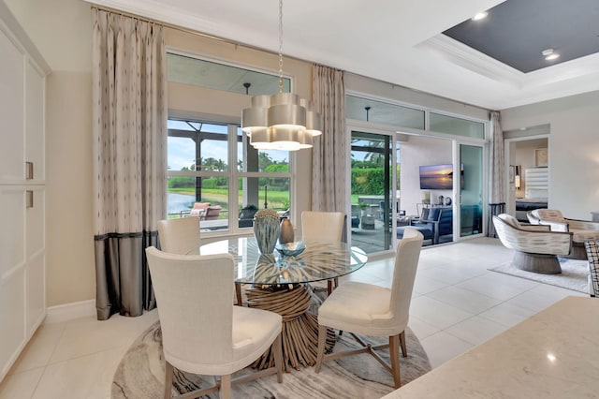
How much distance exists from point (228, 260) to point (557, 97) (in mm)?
7630

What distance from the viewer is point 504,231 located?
4.24 meters

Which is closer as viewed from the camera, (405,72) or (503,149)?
(405,72)

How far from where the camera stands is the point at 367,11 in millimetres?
3068

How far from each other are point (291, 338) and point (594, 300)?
1697 millimetres

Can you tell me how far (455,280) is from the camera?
12.5ft

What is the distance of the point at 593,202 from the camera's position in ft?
17.8

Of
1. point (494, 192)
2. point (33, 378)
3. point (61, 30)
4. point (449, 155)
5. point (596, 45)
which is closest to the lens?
point (33, 378)

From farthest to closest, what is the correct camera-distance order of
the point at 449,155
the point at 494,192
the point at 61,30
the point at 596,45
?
the point at 449,155
the point at 494,192
the point at 596,45
the point at 61,30

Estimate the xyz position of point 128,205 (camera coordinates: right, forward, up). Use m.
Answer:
(-1.69, 2.81, -0.06)

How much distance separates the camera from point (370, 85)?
470 cm

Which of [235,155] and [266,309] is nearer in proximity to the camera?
[266,309]

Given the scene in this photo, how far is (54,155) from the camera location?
8.71 ft

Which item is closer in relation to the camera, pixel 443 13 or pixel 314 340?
pixel 314 340

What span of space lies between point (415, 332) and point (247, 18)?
142 inches

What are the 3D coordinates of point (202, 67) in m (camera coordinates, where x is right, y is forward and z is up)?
(-1.16, 3.38, 1.57)

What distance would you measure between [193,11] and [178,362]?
10.8ft

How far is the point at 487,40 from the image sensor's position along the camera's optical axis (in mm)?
4008

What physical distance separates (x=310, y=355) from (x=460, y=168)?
5.97m

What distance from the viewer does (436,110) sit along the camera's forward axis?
18.7 feet

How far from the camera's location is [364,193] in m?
4.82

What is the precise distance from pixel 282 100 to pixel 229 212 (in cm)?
187

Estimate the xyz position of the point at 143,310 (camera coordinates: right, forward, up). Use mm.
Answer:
(-1598, 2908, -1137)
